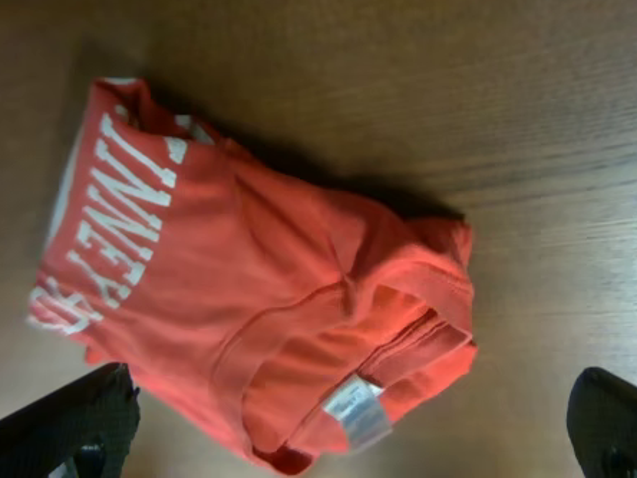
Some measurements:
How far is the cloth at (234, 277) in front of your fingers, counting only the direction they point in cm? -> Something like 13.1 cm.
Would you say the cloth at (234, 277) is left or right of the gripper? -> Left, I think.
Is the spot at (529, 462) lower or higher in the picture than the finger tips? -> The spot at (529, 462) is lower in the picture.
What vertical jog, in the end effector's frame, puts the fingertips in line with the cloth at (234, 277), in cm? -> Shift 5.5 cm down.
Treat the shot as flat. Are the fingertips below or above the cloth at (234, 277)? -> The fingertips appear below the cloth at (234, 277) in the shot.
